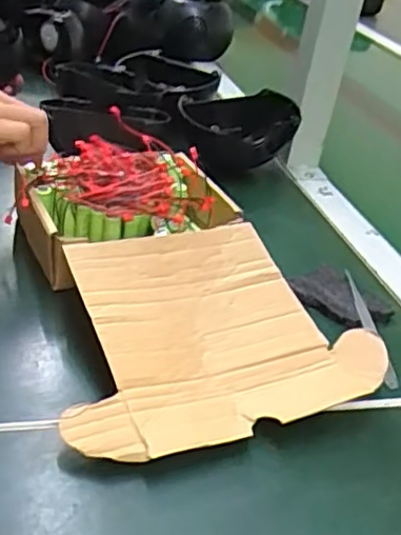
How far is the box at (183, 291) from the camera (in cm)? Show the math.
Opposite edges: (47, 115), (377, 389)
Physical size ≈ 33.4 cm
Size in pixels = √((377 - 47)² + (389 - 115)²) = 429 px
Focal length ≈ 670 px
Depth = focal length × physical size / size in pixels = 670 × 33.4 / 429 = 52.2 cm
